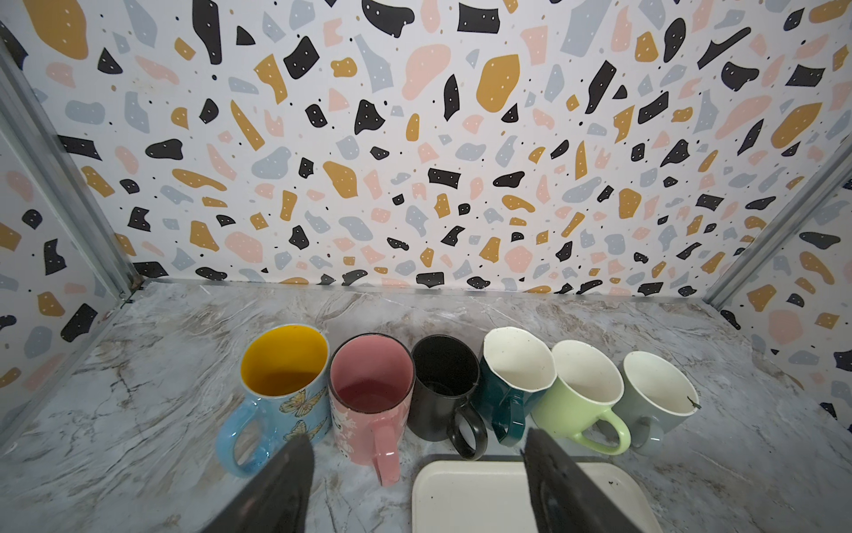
How much lateral travel brings the tool tip in line with the green mug @ (578, 402) (cm)? Roughly is fine. Count left as positive.
-18
Figure out the distance from the fingertips to the pink mug @ (371, 374). (in cm) Roughly is fine.
28
Which is nearer the fingertip pads, the grey mug @ (661, 411) or the black mug @ (445, 359)?
black mug
If the hand keeps moving straight where it points, how far until the fingertips are level with the blue butterfly mug @ (285, 359) (cm)? Roughly is fine.
21
how far is the blue butterfly mug @ (285, 359) off the gripper centerline, left or right (cm)? Roughly is fine. Positive means left.
15
How far forward along the gripper's pointing direction does the green mug @ (578, 402) sit relative to the gripper's fingertips (cm)? Roughly is fine.
17
